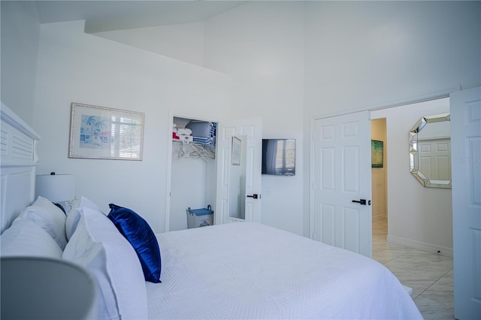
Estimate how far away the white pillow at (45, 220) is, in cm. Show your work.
Opposite edges: (23, 210), (67, 243)
Physical size ≈ 32.1 cm
Size in the image = √((67 - 23)² + (243 - 210)²) = 55 px
Focal length ≈ 220 px
Distance from the camera = focal length × physical size / size in the image = 220 × 32.1 / 55 = 128.4 cm
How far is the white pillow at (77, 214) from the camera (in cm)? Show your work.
Opposite edges: (66, 236), (98, 206)
Physical size ≈ 25.3 cm
Size in the image = √((98 - 66)² + (236 - 206)²) = 44 px
Distance from the camera = focal length × physical size / size in the image = 220 × 25.3 / 44 = 126.5 cm
